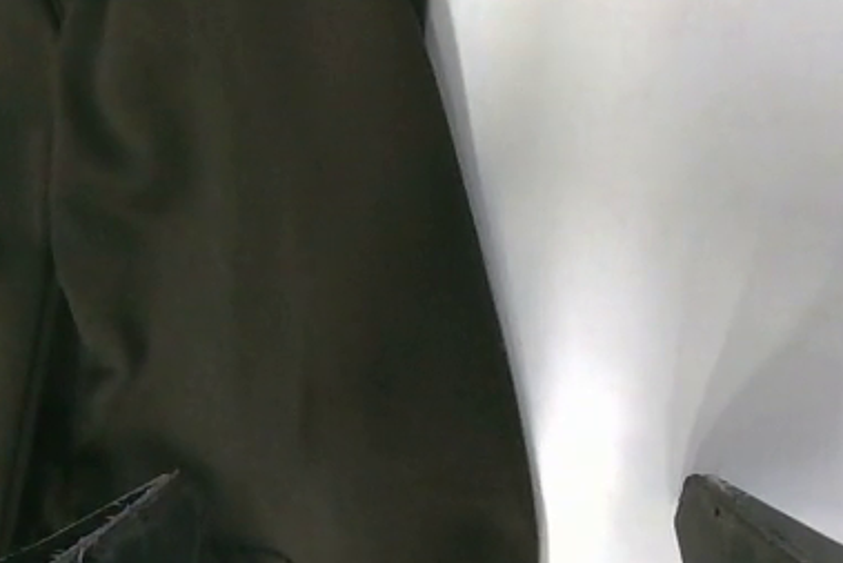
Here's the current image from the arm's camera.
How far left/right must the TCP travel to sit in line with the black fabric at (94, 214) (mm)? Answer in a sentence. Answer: The side-to-side move that centers the gripper on the black fabric at (94, 214) is 74 mm to the left.
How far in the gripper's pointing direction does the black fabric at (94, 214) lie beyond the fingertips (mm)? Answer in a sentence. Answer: Depth-wise, along the approach, the black fabric at (94, 214) lies in front of the fingers by 67 mm.
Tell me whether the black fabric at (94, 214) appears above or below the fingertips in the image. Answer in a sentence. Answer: The black fabric at (94, 214) appears above the fingertips in the image.
